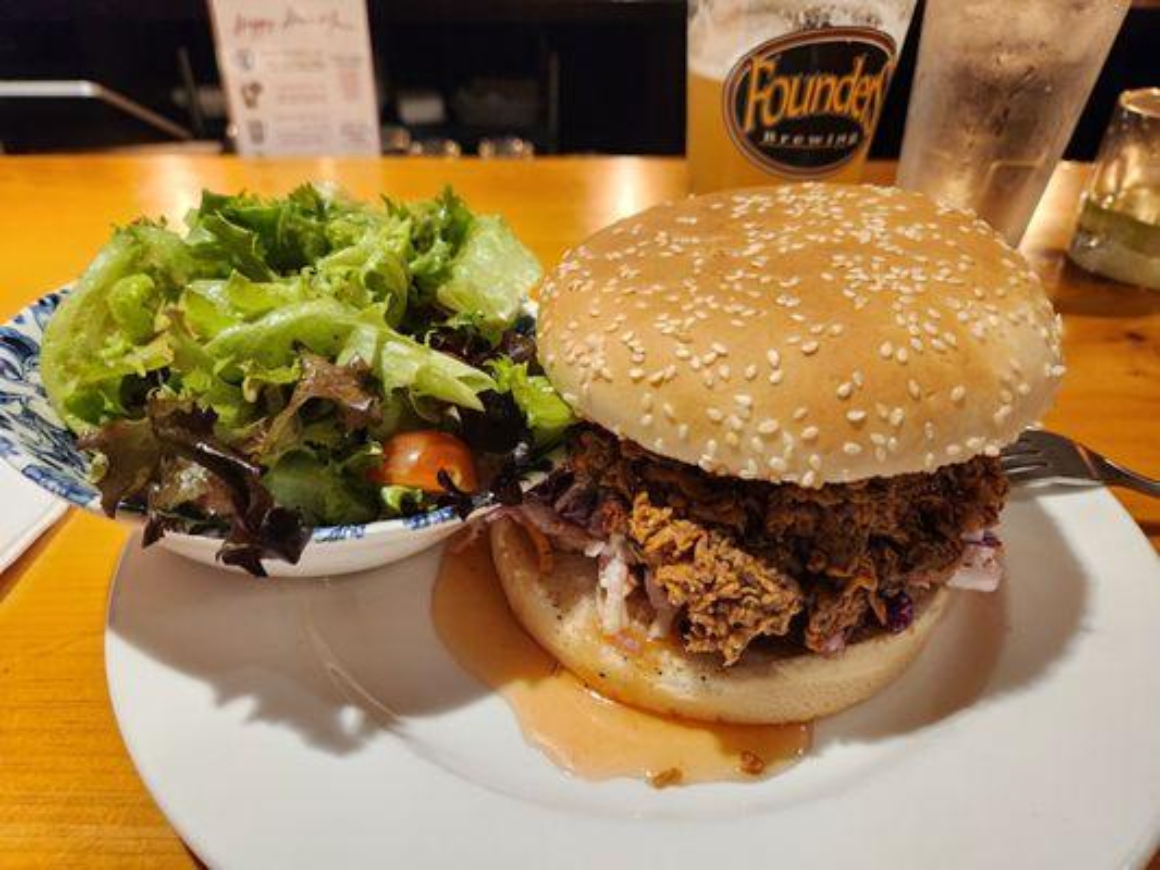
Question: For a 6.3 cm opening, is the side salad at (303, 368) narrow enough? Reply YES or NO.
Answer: NO

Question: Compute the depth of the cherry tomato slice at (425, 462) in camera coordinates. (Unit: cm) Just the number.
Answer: 29.6

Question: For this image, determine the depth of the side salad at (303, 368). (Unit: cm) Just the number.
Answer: 29.5

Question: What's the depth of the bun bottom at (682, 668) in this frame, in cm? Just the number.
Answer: 29.9

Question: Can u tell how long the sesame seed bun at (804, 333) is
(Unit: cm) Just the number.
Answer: 11.3

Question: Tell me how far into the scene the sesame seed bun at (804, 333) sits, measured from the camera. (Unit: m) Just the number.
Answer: 0.276

